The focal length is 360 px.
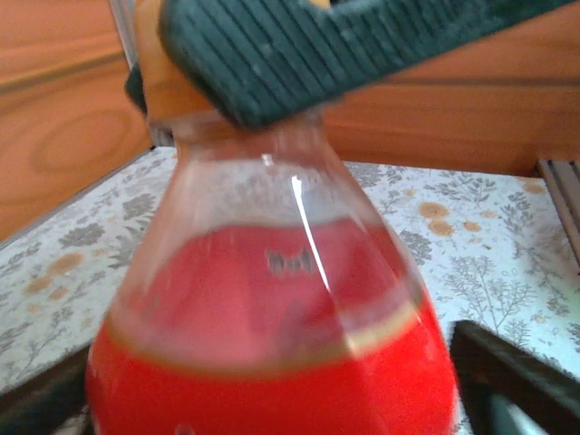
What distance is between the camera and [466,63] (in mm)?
521

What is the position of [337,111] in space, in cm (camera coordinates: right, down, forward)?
(8.3, -18.7, 62.5)

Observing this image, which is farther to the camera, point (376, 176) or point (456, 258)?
point (376, 176)

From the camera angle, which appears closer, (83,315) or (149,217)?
(83,315)

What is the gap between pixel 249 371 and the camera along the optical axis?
2.49 inches

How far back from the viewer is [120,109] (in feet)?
2.326

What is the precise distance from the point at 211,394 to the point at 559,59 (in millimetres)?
622

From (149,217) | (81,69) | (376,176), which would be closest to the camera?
(149,217)

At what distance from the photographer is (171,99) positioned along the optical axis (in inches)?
2.64

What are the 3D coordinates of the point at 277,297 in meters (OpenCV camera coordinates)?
(-0.002, 0.016, 0.068)

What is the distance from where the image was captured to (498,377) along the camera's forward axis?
7.8cm

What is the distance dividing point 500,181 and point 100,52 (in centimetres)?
72.1

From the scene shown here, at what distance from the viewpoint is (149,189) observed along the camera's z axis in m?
0.596

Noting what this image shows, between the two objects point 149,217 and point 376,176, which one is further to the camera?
point 376,176

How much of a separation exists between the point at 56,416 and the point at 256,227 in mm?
54

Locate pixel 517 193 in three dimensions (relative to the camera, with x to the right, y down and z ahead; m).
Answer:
(0.321, -0.033, 0.495)

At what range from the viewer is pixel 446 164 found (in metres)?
0.615

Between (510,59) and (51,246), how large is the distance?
2.296 feet

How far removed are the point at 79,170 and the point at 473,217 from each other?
65.9 centimetres

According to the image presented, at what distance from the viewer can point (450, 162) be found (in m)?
0.611

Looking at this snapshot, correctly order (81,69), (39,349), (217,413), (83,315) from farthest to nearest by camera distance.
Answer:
1. (81,69)
2. (83,315)
3. (39,349)
4. (217,413)

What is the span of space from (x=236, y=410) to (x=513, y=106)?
620 millimetres

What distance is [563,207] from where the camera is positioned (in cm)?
45.5
